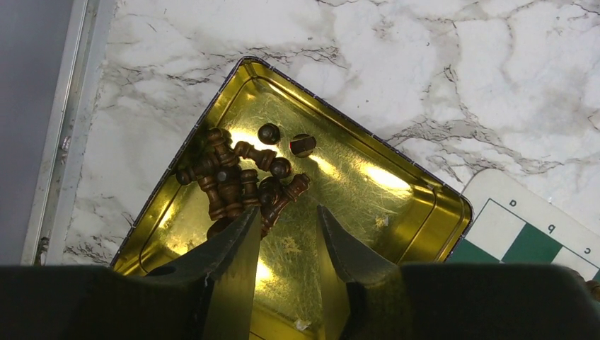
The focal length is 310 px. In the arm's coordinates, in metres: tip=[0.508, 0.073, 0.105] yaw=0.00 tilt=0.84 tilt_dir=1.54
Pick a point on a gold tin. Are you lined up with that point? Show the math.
Gold tin: at (393, 205)
Going straight down, the gripper lands at: (287, 197)
Error right in the image ≈ 0.080 m
Error up in the image ≈ -0.008 m
Image right, in the arm's axes = (cos(yaw), sin(yaw)) = (cos(0.00), sin(0.00)) = (1.000, 0.000)
Image up, in the arm's axes = (-sin(yaw), cos(yaw)) = (0.000, 1.000)
Move = error right × image right + error up × image up = 0.080 × (1.000, 0.000) + (-0.008) × (0.000, 1.000) = (0.080, -0.008) m
New position = tip + move = (0.508, 0.073) + (0.080, -0.008) = (0.588, 0.065) m
Length of the move = √(0.080² + (-0.008)²) = 0.080 m
Lined up (within 0.02 m)? 0.080 ≥ 0.02, so no
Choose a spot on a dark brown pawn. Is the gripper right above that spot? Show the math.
Dark brown pawn: at (263, 156)
Going straight down, the gripper lands at: (287, 197)
Error right in the image ≈ -0.018 m
Error up in the image ≈ 0.029 m
Image right, in the arm's axes = (cos(yaw), sin(yaw)) = (cos(0.00), sin(0.00)) = (1.000, 0.000)
Image up, in the arm's axes = (-sin(yaw), cos(yaw)) = (0.000, 1.000)
Move = error right × image right + error up × image up = -0.018 × (1.000, 0.000) + 0.029 × (0.000, 1.000) = (-0.018, 0.029) m
New position = tip + move = (0.508, 0.073) + (-0.018, 0.029) = (0.490, 0.102) m
Length of the move = √((-0.018)² + 0.029²) = 0.034 m
Lined up (within 0.02 m)? 0.034 ≥ 0.02, so no
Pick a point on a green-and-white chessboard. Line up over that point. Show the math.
Green-and-white chessboard: at (521, 231)
Going straight down, the gripper lands at: (287, 197)
Error right in the image ≈ 0.185 m
Error up in the image ≈ -0.030 m
Image right, in the arm's axes = (cos(yaw), sin(yaw)) = (cos(0.00), sin(0.00)) = (1.000, 0.000)
Image up, in the arm's axes = (-sin(yaw), cos(yaw)) = (0.000, 1.000)
Move = error right × image right + error up × image up = 0.185 × (1.000, 0.000) + (-0.030) × (0.000, 1.000) = (0.185, -0.030) m
New position = tip + move = (0.508, 0.073) + (0.185, -0.030) = (0.693, 0.043) m
Length of the move = √(0.185² + (-0.030)²) = 0.187 m
Lined up before moving (within 0.02 m)? 0.187 ≥ 0.02, so no
